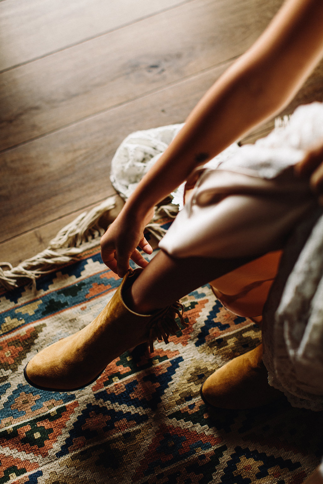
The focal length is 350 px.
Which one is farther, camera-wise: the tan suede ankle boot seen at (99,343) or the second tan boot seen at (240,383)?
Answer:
I think the second tan boot.
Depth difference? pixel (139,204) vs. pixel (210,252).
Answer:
It's 2.4 in farther away.
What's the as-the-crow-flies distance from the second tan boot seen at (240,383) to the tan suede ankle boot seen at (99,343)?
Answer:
Roughly 9.8 in.
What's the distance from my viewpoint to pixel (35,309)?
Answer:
It's roughly 27.3 in from the lens.
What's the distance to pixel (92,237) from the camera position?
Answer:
Its depth is about 29.8 in.
